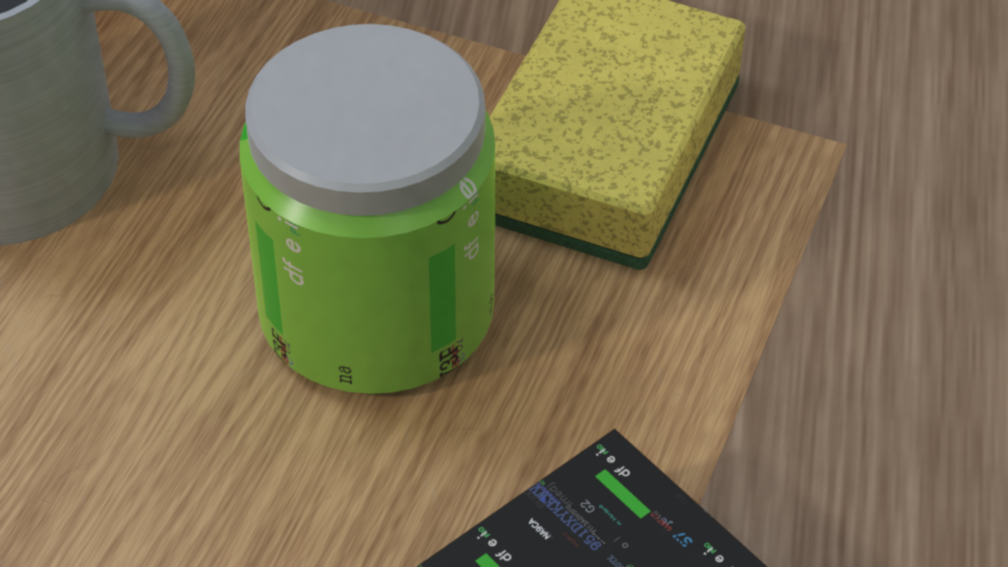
Tell which is farther away: the jar near 370,207 or the spot at pixel 498,209. Answer: the spot at pixel 498,209
What depth does the camera see the sponge near 611,123 at? Answer: 82.6 centimetres
For this image, determine the depth of the spot at pixel 444,427. Answer: 77.4 centimetres
Give me the depth of the spot at pixel 104,43. Answer: 90.3 centimetres
